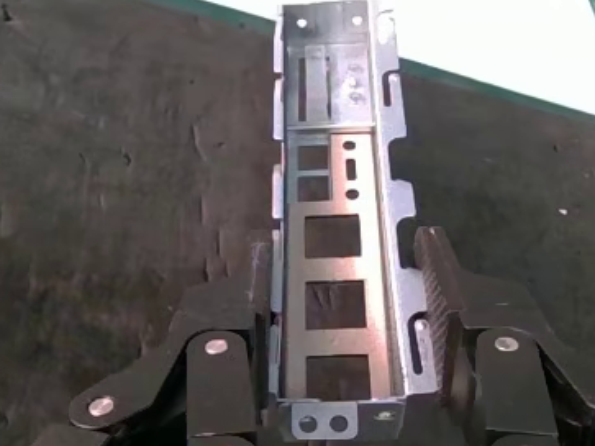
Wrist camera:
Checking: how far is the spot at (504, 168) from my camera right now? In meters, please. 0.272 metres.
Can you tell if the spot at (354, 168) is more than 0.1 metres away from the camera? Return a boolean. True
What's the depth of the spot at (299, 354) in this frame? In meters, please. 0.155 metres.
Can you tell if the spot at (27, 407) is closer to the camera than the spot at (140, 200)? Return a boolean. True
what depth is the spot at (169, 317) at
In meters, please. 0.182 metres.
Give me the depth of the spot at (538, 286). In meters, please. 0.250 metres.
